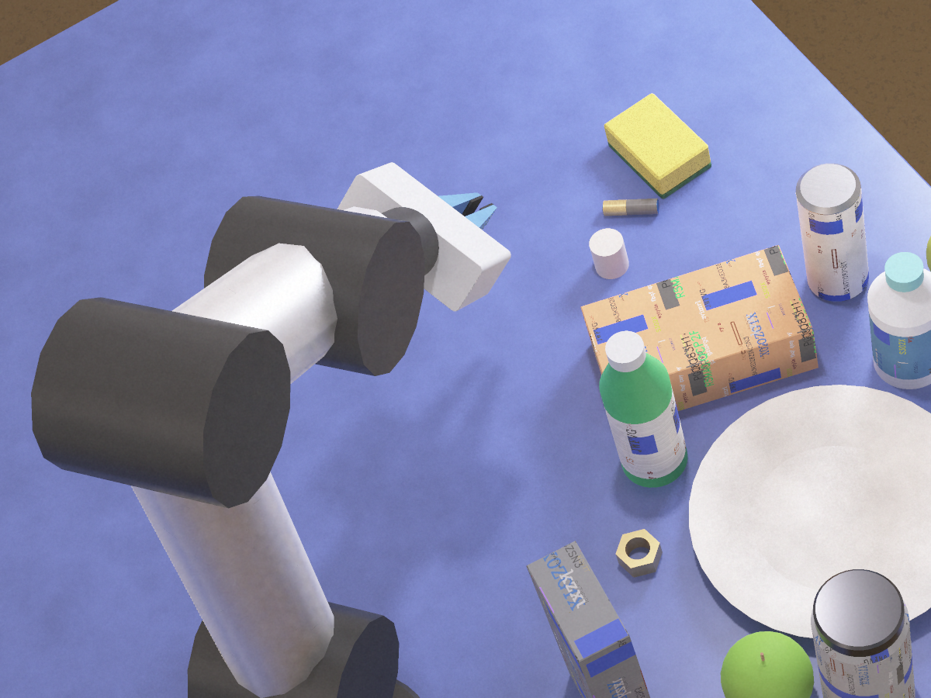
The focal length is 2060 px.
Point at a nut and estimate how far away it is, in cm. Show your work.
Pixel: (636, 542)
Endpoints: (616, 559), (660, 547)
Size in pixels = sqrt((660 - 616)^2 + (559 - 547)^2) = 46 px
True size ≈ 3.6 cm
Distance = focal length * true size / size in pixels = 2060 * 3.6 / 46 = 161.2 cm
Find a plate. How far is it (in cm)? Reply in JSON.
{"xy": [815, 501], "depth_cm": 167.8}
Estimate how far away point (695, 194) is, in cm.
188.2
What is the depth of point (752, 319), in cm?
172.2
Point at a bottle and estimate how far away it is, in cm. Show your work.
Pixel: (642, 412)
Endpoints: (607, 418), (674, 399)
Size in pixels = sqrt((674 - 607)^2 + (418 - 399)^2) = 70 px
True size ≈ 5.6 cm
Distance = focal length * true size / size in pixels = 2060 * 5.6 / 70 = 164.8 cm
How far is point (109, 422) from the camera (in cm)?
119.2
